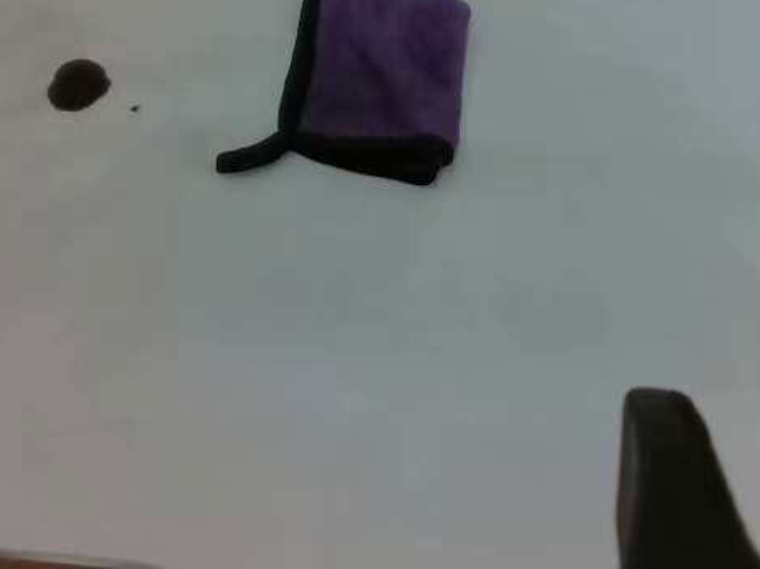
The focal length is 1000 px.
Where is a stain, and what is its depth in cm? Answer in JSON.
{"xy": [82, 84], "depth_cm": 58.4}
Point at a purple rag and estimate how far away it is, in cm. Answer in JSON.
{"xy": [373, 86], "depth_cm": 57.2}
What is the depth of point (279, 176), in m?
0.55
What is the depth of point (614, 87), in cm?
57.5
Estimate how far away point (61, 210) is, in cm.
54.0
